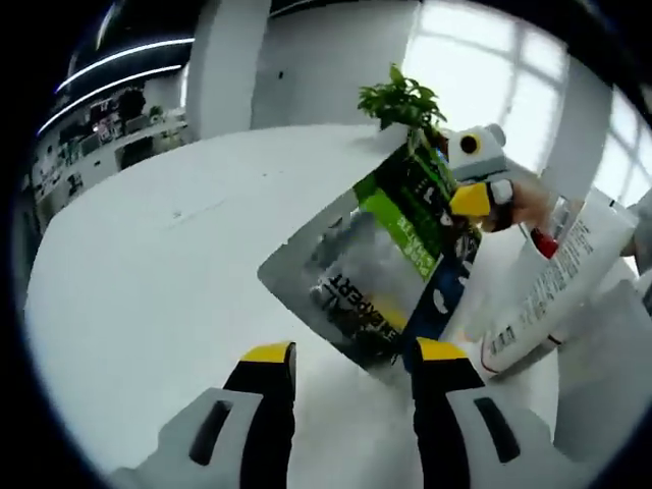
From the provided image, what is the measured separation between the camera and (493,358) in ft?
0.401

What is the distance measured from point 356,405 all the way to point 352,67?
103.27 inches

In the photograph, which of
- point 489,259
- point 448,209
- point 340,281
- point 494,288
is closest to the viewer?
point 340,281

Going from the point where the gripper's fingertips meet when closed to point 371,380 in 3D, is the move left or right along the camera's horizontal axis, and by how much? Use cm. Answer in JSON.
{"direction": "right", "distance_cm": 2.2}

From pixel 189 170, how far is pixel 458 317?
602 mm

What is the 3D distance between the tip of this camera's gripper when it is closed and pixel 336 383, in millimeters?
54

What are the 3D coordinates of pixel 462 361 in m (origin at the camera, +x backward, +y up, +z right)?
(-0.078, -0.049, 0.052)

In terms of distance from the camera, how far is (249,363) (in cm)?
8.0

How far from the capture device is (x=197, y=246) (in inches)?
8.72

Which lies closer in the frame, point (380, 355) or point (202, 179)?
point (380, 355)

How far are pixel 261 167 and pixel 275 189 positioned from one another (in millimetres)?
134

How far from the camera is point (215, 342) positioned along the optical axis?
5.63 inches

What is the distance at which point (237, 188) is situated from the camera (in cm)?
34.7

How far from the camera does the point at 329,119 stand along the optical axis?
2172 mm

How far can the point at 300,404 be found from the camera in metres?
0.124

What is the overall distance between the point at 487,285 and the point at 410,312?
0.223 meters

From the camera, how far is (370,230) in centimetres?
10.7

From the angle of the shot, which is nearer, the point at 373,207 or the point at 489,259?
the point at 373,207

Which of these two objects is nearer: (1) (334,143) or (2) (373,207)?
(2) (373,207)

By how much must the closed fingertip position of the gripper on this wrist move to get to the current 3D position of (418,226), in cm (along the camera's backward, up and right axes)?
(0.0, 6.5, 4.5)

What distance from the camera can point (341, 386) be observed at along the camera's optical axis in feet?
0.463

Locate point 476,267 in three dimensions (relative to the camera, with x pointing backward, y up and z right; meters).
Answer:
(-0.292, -0.025, 0.201)

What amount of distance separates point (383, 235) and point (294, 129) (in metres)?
1.041

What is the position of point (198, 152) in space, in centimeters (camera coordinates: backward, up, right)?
(-51.4, 31.6, -47.4)

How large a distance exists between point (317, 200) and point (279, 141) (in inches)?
19.35

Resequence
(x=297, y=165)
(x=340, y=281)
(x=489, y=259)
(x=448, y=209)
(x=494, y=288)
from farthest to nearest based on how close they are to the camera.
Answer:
(x=297, y=165) → (x=489, y=259) → (x=494, y=288) → (x=448, y=209) → (x=340, y=281)

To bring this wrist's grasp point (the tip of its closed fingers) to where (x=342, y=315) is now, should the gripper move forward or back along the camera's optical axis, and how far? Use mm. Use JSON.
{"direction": "back", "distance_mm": 26}
